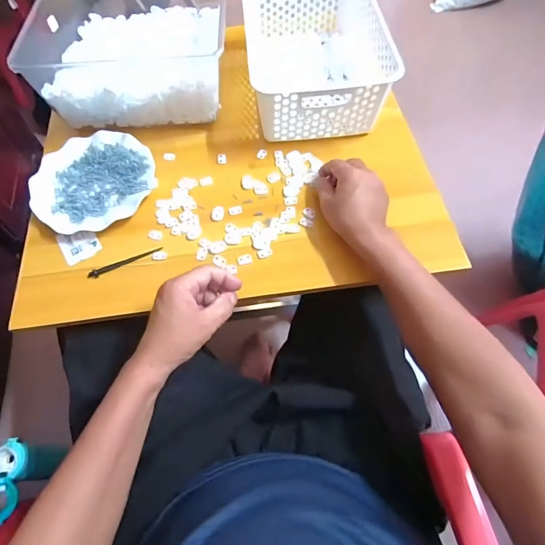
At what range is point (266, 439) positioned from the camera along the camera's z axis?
1.563 feet

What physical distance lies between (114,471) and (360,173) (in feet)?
1.388

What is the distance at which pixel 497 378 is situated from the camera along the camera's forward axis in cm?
35.7

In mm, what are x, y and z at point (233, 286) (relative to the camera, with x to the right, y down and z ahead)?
(-46, 15, 439)

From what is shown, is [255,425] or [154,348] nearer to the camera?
[154,348]

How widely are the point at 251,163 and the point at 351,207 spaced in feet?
0.626

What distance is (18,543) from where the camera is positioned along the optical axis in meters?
0.306

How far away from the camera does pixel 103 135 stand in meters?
0.587

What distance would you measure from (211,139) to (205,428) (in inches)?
16.87

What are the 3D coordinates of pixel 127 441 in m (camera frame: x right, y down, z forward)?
(-0.138, 0.157, 0.364)

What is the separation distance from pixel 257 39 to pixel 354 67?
0.197 metres

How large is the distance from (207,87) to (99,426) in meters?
0.460

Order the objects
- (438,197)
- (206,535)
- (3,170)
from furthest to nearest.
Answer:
(3,170) > (438,197) > (206,535)

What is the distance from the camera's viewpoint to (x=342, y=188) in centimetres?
49.3

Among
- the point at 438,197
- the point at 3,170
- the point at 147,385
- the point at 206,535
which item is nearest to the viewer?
the point at 206,535

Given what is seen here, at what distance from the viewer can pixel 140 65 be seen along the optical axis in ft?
1.768

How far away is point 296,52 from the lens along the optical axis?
695 millimetres

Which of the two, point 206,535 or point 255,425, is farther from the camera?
point 255,425

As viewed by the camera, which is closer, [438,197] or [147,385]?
[147,385]

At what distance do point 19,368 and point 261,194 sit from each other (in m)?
0.791

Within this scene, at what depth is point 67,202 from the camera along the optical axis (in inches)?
21.41

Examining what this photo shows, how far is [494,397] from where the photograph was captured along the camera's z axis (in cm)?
34.7

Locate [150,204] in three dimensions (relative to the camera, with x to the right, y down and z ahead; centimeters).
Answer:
(-18.2, -10.2, 55.0)
